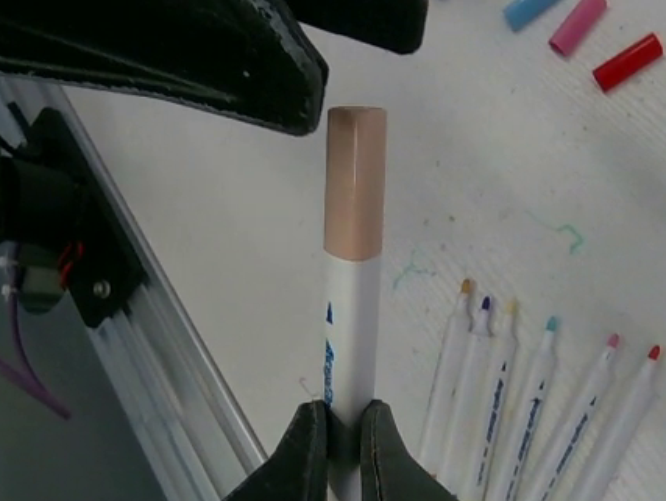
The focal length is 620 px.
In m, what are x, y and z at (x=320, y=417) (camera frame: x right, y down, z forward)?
(-0.003, 0.035, 0.126)

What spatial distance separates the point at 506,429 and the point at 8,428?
45.9 cm

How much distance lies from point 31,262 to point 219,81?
1.609 feet

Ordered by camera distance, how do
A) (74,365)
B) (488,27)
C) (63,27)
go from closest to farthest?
(63,27) < (488,27) < (74,365)

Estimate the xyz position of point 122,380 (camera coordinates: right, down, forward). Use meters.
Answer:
(-0.163, 0.101, 0.472)

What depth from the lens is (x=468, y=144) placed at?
1.120 feet

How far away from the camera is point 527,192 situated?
12.57 inches

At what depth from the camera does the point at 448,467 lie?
318 mm

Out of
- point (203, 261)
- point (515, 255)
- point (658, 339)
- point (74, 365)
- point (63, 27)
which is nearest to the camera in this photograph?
point (63, 27)

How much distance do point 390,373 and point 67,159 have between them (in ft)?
1.132

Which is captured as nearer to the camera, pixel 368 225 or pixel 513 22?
pixel 368 225

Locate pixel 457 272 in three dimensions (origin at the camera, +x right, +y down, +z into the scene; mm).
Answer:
(68, 12, 335)

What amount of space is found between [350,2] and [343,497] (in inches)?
4.36

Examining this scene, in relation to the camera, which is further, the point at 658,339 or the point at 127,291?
the point at 127,291

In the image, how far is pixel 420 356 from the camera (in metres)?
0.340

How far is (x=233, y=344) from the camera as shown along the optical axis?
1.375ft

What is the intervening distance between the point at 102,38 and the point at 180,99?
0.017 meters

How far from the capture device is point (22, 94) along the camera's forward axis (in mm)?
597

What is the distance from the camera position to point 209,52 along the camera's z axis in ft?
0.340

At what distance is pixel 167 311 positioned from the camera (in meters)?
0.455

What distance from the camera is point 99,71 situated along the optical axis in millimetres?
111

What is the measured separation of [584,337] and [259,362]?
0.207 meters

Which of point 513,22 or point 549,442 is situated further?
point 513,22
